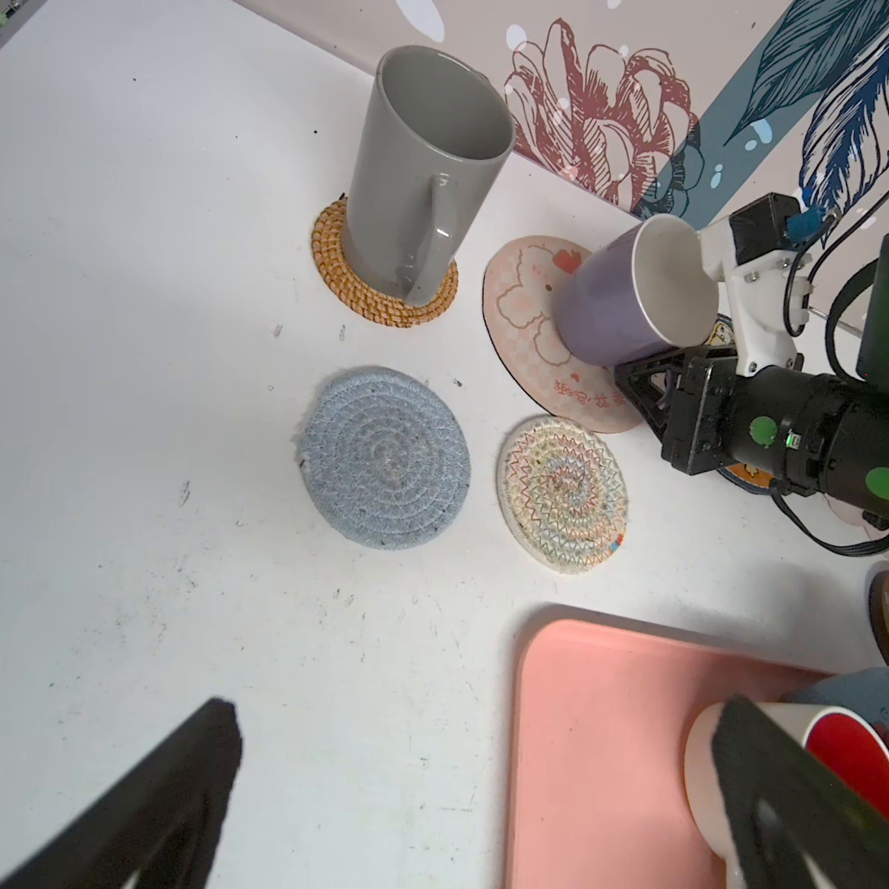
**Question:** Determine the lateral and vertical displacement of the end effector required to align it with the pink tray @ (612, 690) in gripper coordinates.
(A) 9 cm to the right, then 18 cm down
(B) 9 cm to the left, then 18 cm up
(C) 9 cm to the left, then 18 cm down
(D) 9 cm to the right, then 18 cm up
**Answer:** (A) 9 cm to the right, then 18 cm down

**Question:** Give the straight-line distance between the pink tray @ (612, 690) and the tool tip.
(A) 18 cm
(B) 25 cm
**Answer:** (B) 25 cm

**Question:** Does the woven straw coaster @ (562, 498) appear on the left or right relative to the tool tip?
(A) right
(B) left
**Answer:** (A) right

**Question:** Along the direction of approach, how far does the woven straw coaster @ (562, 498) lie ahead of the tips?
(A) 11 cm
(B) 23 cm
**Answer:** (B) 23 cm

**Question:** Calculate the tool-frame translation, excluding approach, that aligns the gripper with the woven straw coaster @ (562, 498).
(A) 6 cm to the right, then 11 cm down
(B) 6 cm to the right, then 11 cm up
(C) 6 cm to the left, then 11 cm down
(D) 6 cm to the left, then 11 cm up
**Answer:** (A) 6 cm to the right, then 11 cm down

